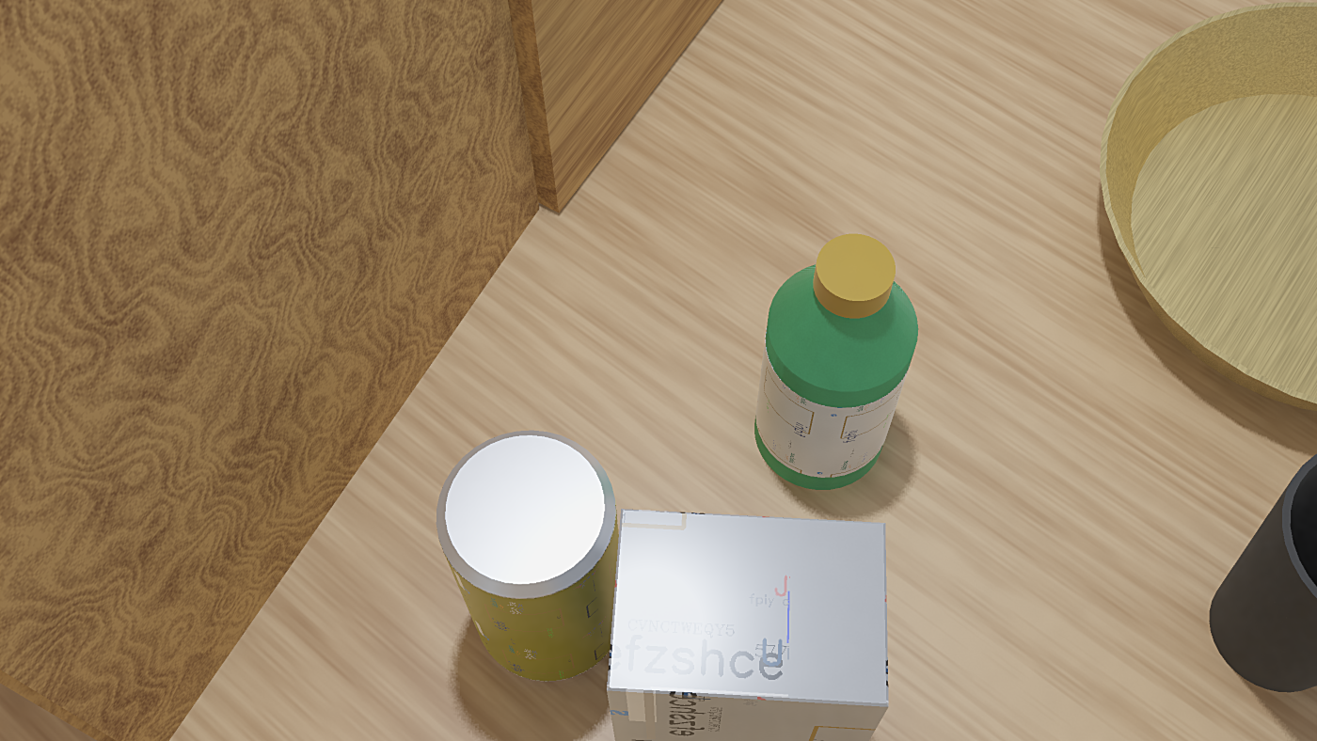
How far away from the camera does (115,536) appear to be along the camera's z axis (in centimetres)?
47.3

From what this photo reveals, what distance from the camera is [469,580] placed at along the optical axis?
19.23 inches

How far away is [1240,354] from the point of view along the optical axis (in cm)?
65.7

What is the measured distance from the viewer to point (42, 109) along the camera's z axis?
1.160ft

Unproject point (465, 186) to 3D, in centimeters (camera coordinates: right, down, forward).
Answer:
(-8.6, -8.2, 61.0)

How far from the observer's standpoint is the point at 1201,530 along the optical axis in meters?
0.62

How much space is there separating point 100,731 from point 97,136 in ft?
0.86

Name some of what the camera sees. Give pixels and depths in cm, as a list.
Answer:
- box (748, 628): 43.1 cm
- can (533, 551): 49.0 cm

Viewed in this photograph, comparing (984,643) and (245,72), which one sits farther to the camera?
(984,643)

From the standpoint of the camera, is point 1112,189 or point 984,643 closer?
point 984,643

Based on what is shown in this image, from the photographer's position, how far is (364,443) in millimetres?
632

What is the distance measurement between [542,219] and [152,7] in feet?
1.11

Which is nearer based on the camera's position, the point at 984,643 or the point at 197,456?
the point at 197,456

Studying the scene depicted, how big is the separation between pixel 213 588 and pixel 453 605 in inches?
4.13

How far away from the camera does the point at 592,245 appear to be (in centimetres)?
69.4

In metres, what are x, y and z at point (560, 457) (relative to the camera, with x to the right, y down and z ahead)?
(-0.036, 0.032, 0.506)

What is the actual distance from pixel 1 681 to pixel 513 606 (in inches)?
6.75

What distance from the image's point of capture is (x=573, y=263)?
27.13 inches
